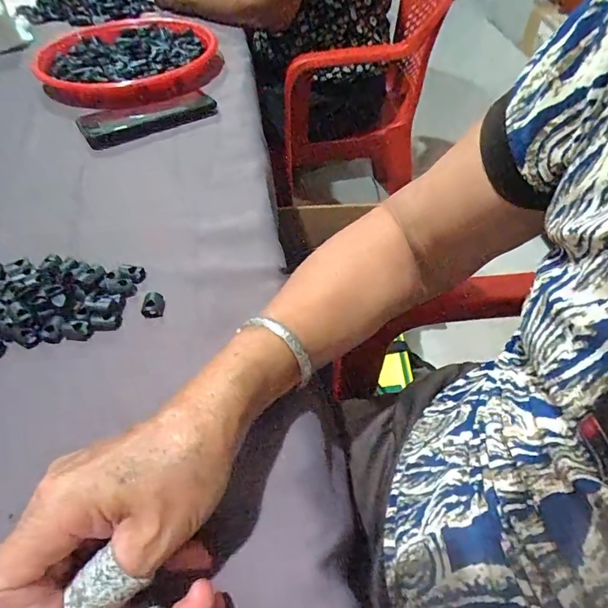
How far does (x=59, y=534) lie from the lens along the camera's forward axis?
0.18 m

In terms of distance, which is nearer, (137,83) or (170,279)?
(170,279)

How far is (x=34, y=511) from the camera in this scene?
0.613 feet

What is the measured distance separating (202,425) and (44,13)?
95.8cm

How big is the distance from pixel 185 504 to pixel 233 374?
66 mm

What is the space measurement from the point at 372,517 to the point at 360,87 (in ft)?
2.59

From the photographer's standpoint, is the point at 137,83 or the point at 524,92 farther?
the point at 137,83

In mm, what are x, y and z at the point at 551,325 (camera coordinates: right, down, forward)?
(120, 11, 217)

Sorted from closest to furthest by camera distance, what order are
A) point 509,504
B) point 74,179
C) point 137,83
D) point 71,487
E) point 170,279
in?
1. point 71,487
2. point 509,504
3. point 170,279
4. point 74,179
5. point 137,83

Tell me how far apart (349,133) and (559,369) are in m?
0.86

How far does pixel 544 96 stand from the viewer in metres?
0.23

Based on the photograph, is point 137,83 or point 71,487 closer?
point 71,487

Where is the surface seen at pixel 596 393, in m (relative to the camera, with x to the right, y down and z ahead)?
(0.122, 0.038, 0.187)

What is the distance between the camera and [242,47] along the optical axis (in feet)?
2.34

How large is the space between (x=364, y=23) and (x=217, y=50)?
0.972ft

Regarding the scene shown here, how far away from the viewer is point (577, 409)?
0.651 feet

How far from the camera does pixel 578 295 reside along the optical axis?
0.652 feet

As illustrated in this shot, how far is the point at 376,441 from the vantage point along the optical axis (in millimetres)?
376

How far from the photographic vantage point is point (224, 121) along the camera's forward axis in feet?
1.82

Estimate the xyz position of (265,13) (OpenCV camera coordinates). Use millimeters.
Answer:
(-65, -492, 771)

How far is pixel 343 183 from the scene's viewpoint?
4.786ft

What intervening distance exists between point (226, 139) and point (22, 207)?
230 mm

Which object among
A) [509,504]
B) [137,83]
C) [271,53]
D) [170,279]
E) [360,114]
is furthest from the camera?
[360,114]
